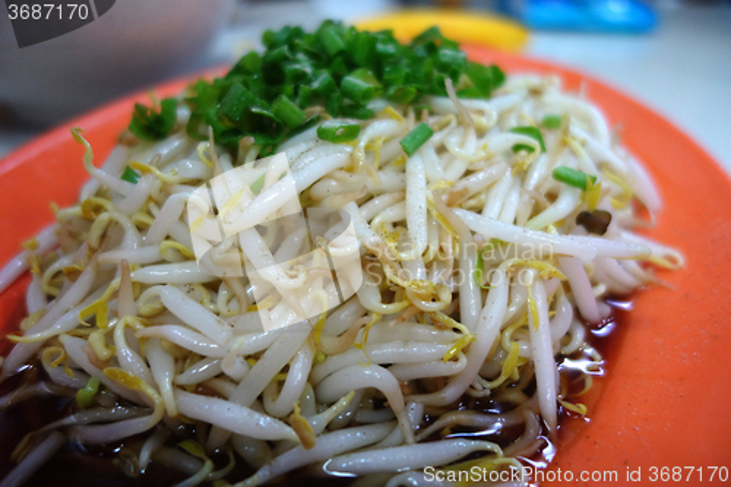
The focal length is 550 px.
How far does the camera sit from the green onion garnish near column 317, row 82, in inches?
5.6 inches or so.
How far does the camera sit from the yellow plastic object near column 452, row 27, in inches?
11.1 inches or so.
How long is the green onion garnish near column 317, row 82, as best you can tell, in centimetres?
9.8 centimetres or so.
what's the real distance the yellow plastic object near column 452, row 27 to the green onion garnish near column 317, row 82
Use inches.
About 6.5 inches apart.
